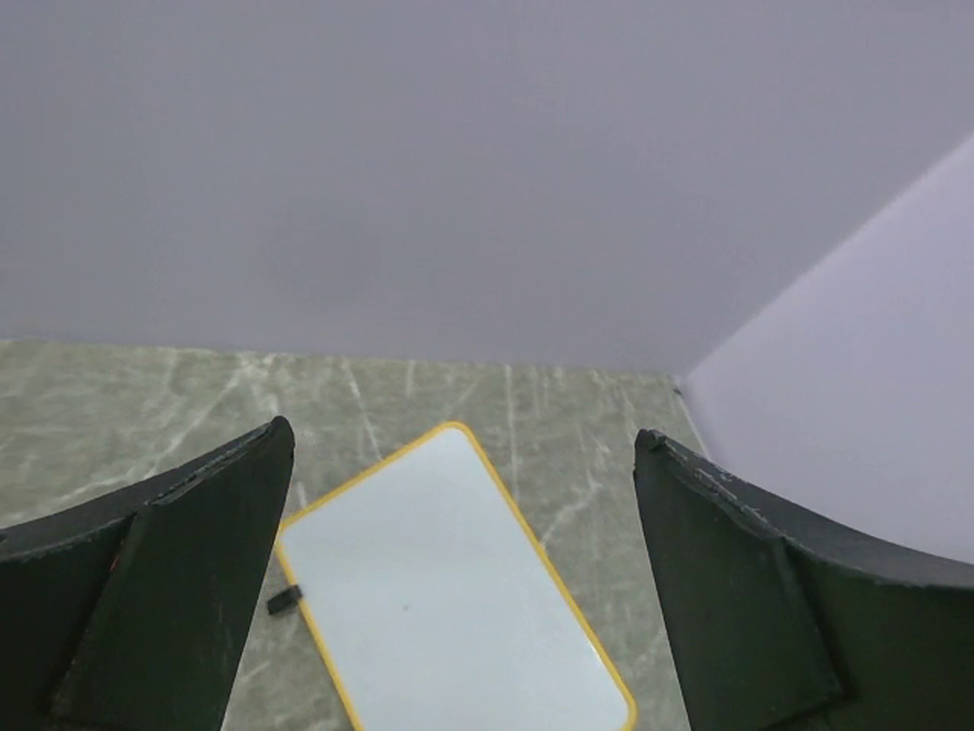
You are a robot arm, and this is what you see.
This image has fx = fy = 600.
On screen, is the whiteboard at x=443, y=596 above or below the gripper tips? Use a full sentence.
In the frame, the whiteboard at x=443, y=596 is below the gripper tips.
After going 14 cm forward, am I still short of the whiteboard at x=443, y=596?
no
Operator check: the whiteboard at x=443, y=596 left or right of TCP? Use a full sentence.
To grasp the whiteboard at x=443, y=596, the jaws have to slide left.
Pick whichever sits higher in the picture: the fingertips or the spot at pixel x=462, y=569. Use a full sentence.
The fingertips are higher in the picture.
